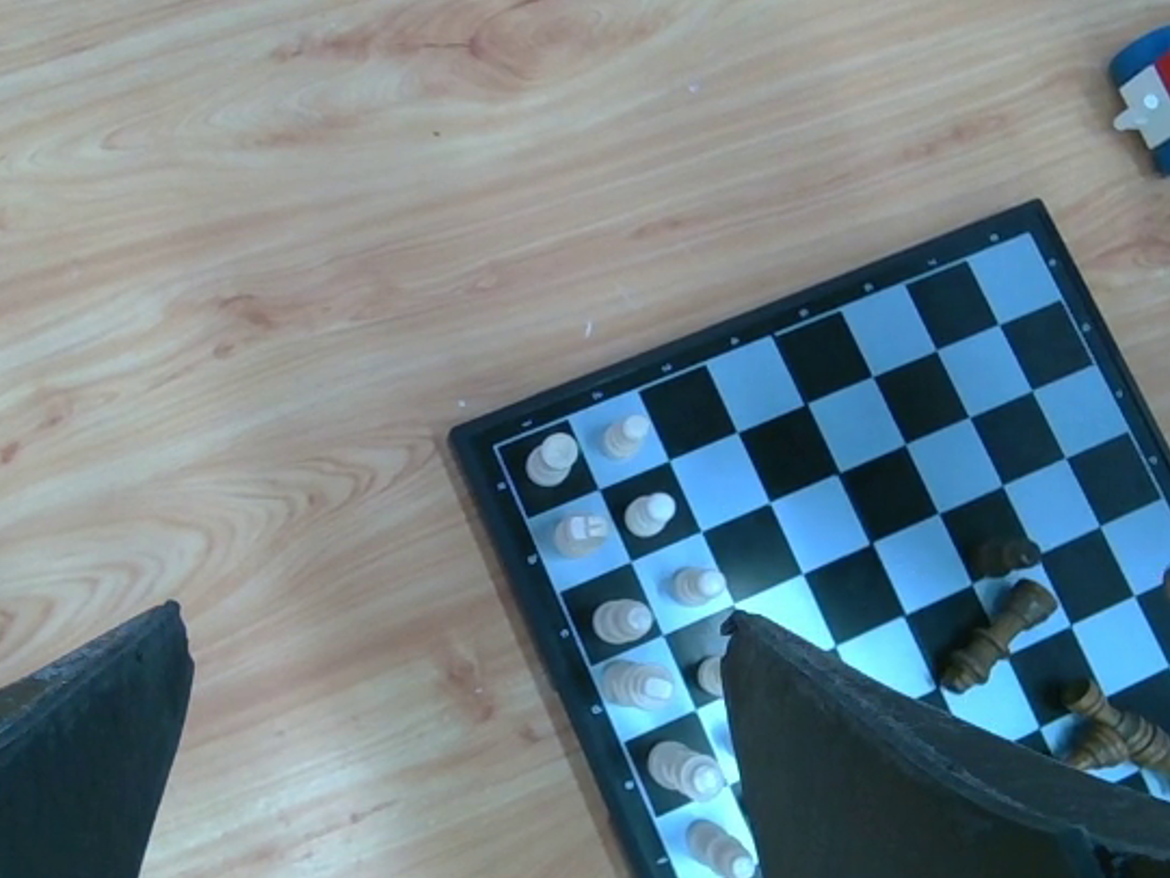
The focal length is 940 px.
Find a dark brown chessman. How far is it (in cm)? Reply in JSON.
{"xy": [1030, 606], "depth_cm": 37.0}
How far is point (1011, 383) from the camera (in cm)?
39.6
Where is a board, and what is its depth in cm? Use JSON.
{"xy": [902, 418], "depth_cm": 39.1}
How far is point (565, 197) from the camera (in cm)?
41.2
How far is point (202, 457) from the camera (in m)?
0.386
